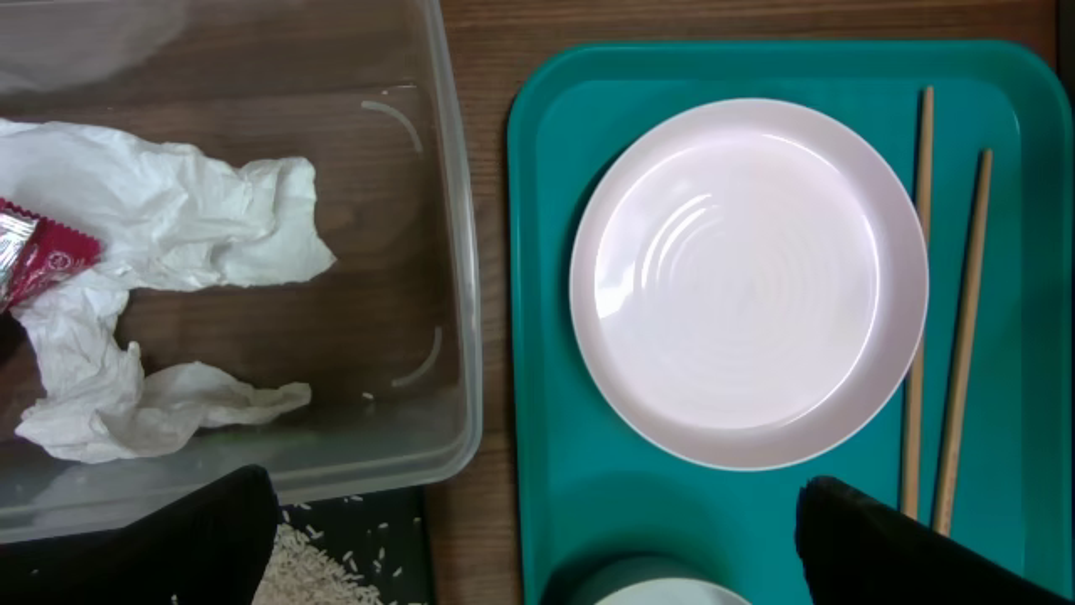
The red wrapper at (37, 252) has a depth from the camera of 223 mm.
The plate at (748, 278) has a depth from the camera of 291 mm.
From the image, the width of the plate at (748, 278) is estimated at 190 mm.
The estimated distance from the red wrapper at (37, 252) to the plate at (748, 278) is 326 mm.
